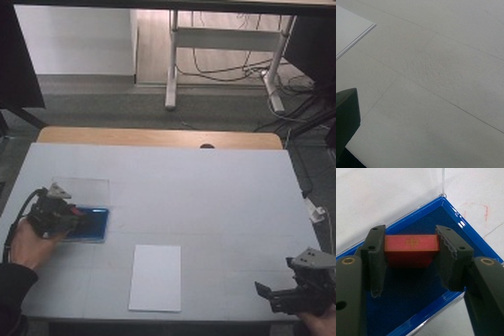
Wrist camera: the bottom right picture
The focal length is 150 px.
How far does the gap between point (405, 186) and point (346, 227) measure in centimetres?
8.2

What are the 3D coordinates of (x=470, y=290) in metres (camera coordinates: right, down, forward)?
(0.025, 0.019, 0.079)

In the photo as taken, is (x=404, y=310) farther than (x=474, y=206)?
No

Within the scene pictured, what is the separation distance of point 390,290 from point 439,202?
0.095m

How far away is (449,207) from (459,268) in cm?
8.6

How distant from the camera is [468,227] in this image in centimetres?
14.7

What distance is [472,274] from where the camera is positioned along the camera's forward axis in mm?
77

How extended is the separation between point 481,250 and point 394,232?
0.079 meters

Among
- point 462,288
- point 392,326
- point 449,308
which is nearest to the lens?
point 462,288

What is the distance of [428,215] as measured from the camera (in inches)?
5.85

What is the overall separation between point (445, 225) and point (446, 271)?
0.070 metres

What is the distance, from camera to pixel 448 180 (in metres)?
0.184

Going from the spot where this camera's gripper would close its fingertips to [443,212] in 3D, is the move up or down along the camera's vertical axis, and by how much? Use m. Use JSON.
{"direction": "up", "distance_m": 0.034}

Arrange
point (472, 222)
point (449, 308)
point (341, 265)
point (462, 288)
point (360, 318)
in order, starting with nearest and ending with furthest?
point (360, 318) < point (341, 265) < point (462, 288) < point (449, 308) < point (472, 222)

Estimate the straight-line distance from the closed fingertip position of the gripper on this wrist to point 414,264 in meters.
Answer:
0.021

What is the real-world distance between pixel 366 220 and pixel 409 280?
8.1 cm

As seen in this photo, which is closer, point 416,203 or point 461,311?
point 461,311

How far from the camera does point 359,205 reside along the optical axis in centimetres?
16.1

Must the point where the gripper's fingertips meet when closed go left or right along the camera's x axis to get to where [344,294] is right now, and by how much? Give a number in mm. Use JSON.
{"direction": "left", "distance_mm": 18}

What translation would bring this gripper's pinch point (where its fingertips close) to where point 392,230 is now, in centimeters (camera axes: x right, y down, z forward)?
(-1.6, -1.5, 3.1)

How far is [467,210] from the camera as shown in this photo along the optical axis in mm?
172

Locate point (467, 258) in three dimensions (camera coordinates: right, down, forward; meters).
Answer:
(0.024, 0.003, 0.081)

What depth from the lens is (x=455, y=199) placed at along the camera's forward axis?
0.577ft

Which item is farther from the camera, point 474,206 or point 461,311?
point 474,206

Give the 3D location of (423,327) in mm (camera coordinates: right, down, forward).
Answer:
(3, 64, 128)

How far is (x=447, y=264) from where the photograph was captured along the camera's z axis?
0.087 meters

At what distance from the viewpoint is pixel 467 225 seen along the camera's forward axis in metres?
0.147
